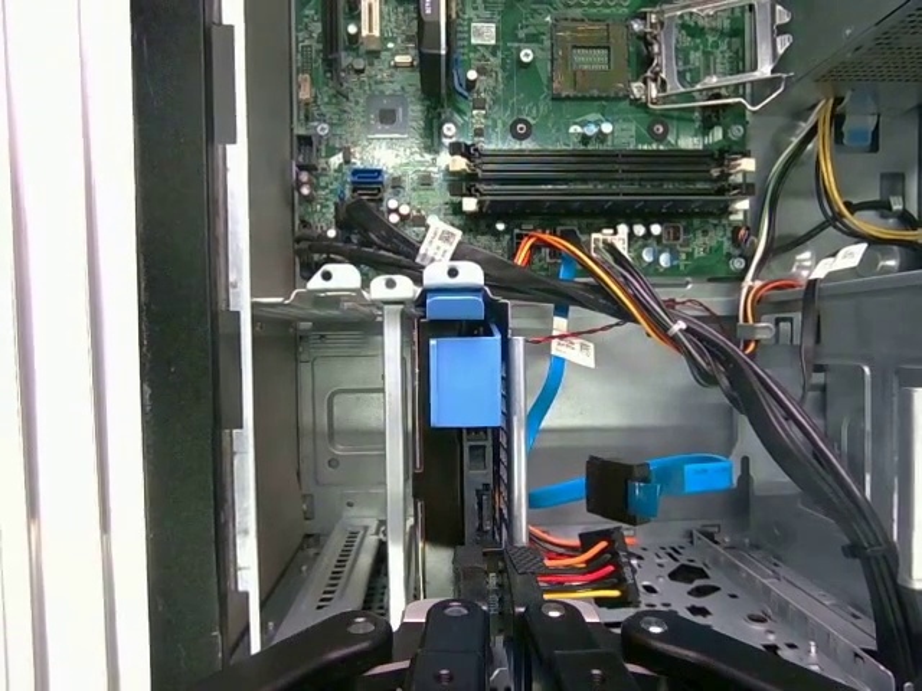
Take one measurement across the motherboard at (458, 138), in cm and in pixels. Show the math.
True size ≈ 24.4 cm
Endpoints: (297, 138), (746, 138)
Apparent size = 746 - 297 = 449 px
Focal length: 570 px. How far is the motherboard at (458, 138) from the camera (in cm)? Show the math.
Depth = focal length · true size / apparent size = 570 · 24.4 / 449 = 31.0 cm
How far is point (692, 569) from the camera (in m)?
0.29
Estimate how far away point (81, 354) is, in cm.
14.4
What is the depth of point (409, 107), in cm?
30.5
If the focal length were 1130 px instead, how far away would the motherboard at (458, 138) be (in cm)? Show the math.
Depth = focal length · true size / apparent size = 1130 · 24.4 / 449 = 61.4 cm
